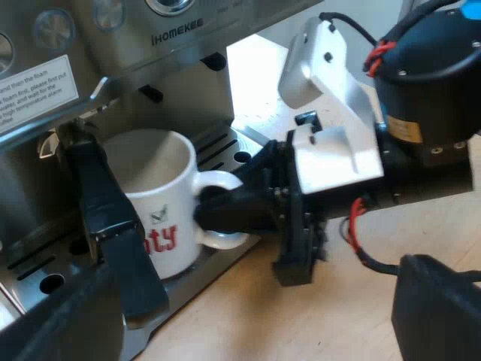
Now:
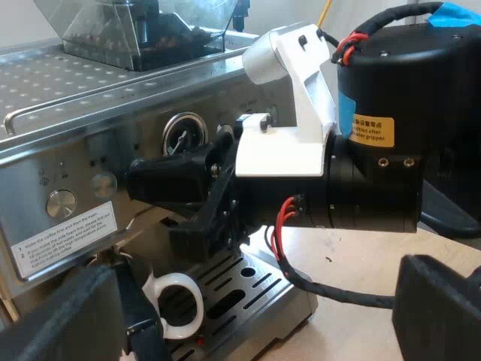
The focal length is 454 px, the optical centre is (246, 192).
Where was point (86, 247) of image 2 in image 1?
[34, 119]
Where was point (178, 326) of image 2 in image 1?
hidden
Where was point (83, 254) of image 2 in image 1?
[31, 129]
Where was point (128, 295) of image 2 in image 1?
[96, 187]
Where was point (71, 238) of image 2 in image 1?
[10, 105]
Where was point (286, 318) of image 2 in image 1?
hidden
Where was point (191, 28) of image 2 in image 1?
out of view
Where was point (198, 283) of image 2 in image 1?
hidden
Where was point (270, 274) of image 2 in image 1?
hidden
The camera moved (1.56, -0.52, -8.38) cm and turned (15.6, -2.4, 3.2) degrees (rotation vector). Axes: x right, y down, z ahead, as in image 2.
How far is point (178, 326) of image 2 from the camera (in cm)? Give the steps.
In image 1: hidden, so can't triangulate
Estimated depth ~ 48.6 cm
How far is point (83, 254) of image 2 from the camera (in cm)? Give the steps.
In image 1: (31, 129)
Lens distortion: small
With the camera's turn undone = (31, 129) rotated by (-15.6, 2.4, -3.2) degrees = (54, 265)
Disparity in x = 54 - 83 = -29 px
Pixels from centre = 54 - 246 = -192 px
Depth = (focal length * move right - pixels from centre * move ahead) / disparity = (454 * 1.56 - (-192) * (-8.38)) / (-29) = (708.24 - 1608.96) / (-29) = -900.72 / (-29) = 31.1 cm
